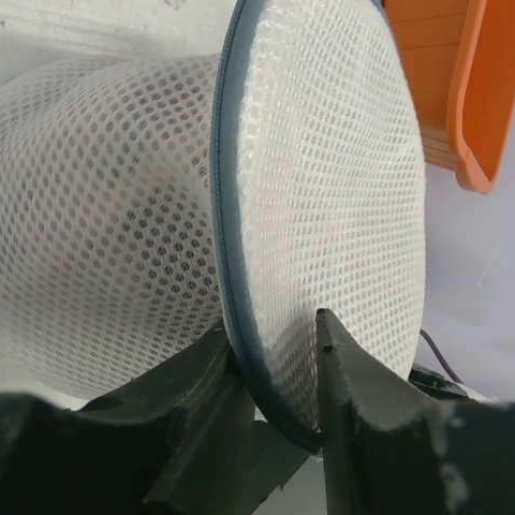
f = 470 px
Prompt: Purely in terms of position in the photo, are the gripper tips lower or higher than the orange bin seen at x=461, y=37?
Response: Lower.

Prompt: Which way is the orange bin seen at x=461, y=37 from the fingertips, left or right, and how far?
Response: 134 millimeters right.

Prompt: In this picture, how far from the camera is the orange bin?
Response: Around 376 millimeters.

